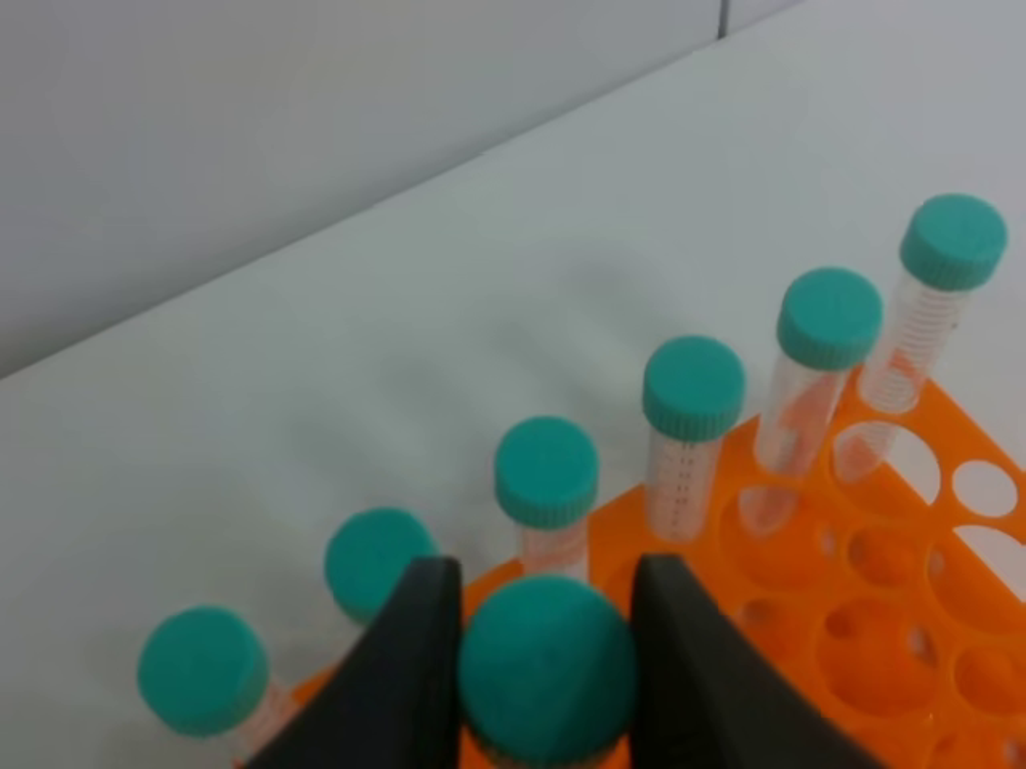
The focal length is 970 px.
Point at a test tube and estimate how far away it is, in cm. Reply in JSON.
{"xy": [547, 457], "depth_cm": 19.9}
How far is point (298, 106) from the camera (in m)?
0.377
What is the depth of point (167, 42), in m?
0.328
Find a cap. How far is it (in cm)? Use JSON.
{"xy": [204, 673], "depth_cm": 17.6}
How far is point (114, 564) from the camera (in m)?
0.331
